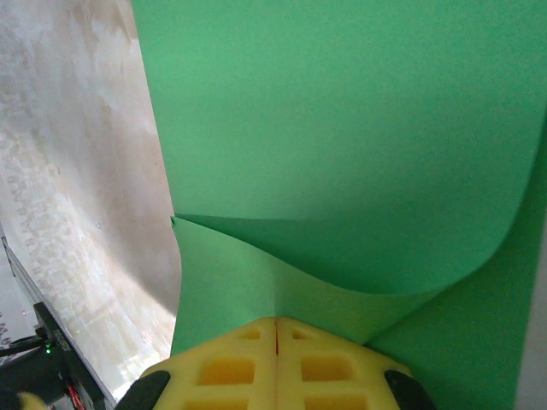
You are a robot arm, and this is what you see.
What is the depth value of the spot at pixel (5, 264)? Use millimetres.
590 millimetres
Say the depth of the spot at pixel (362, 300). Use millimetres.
69 millimetres
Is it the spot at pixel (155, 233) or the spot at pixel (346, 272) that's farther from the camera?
the spot at pixel (155, 233)
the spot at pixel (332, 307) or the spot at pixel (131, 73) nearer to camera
the spot at pixel (332, 307)
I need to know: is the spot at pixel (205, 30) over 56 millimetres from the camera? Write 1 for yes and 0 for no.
1
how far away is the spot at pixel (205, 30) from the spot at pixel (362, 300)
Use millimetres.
73 millimetres
